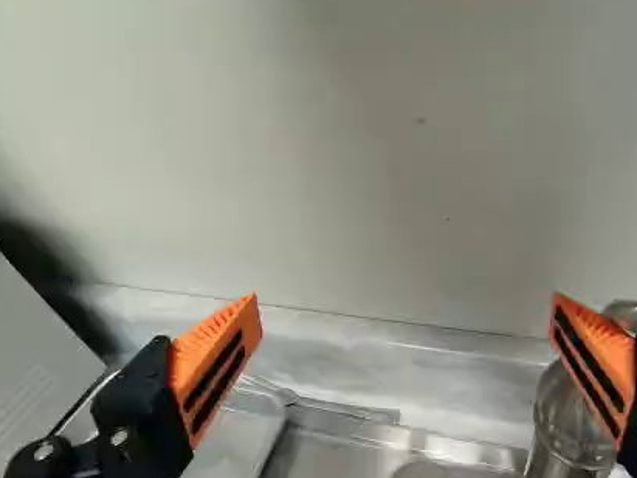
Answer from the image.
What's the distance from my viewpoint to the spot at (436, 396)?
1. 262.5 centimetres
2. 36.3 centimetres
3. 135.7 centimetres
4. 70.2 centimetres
2
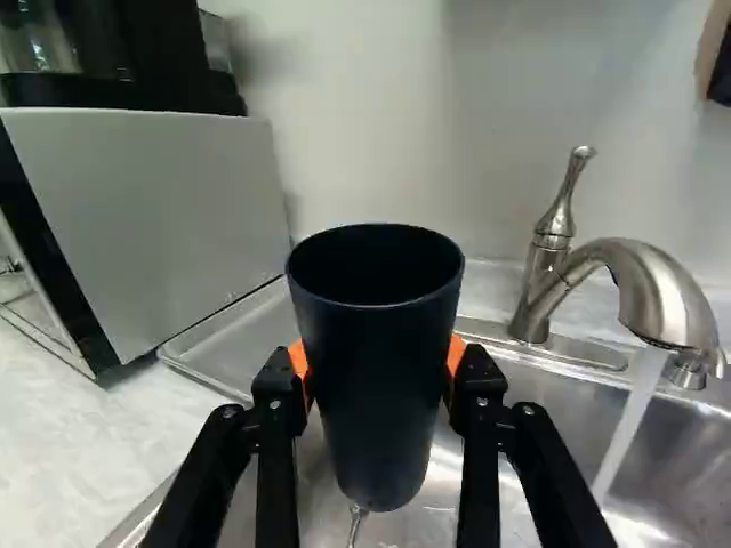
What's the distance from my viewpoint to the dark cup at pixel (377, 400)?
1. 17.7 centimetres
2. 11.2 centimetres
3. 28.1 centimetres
2
